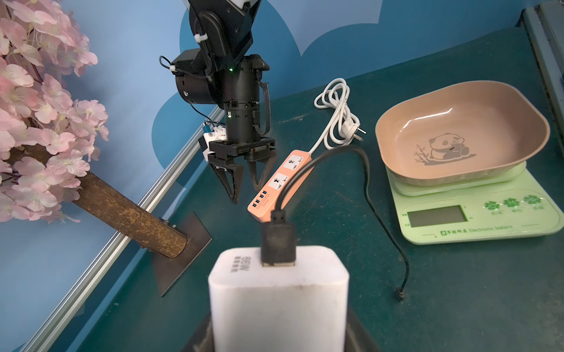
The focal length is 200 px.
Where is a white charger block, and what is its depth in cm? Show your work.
Position in the image: (279, 308)
Edges: (210, 298), (347, 298)
Size in pixels = 347 - 210 = 137 px
True size: about 4.6 cm
Depth = focal length * true size / size in pixels = 200 * 4.6 / 137 = 6.7 cm
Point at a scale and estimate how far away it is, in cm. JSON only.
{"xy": [496, 207], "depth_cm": 20.8}
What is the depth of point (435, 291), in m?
0.208
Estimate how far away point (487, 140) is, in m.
0.232
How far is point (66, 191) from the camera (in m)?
0.285
